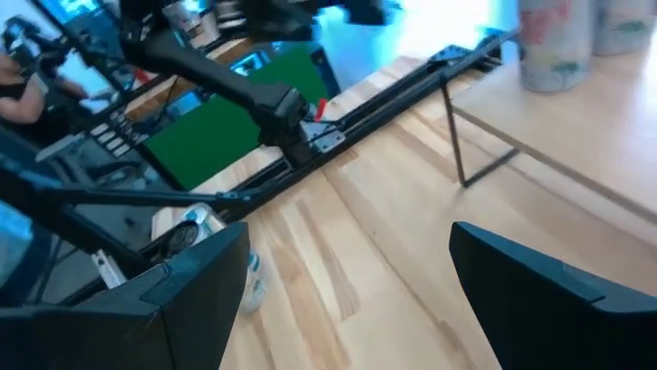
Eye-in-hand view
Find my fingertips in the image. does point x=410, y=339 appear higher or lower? Point x=410, y=339 is lower in the image.
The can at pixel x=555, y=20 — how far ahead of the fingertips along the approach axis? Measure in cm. Approximately 20.1 centimeters.
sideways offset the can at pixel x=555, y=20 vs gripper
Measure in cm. Best guess: 17.4 centimeters right.
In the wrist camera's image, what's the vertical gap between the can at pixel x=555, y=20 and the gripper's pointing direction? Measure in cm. 8.5 centimeters up in the tool frame.
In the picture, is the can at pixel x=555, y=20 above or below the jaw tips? In the picture, the can at pixel x=555, y=20 is above the jaw tips.
